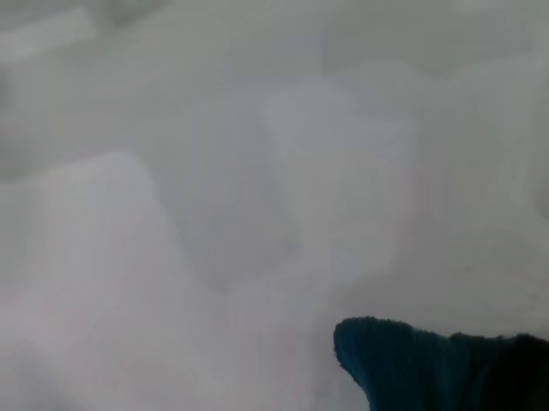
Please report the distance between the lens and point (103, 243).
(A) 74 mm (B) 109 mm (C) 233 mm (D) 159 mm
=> (C) 233 mm
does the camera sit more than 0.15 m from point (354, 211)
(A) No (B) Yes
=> (B) Yes
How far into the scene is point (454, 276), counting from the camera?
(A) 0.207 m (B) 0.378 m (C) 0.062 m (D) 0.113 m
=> (A) 0.207 m
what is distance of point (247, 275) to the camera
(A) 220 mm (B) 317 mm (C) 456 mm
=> (A) 220 mm
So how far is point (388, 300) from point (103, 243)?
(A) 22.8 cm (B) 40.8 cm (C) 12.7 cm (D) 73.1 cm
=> (C) 12.7 cm
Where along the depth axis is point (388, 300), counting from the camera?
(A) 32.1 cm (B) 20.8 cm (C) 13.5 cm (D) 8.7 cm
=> (B) 20.8 cm
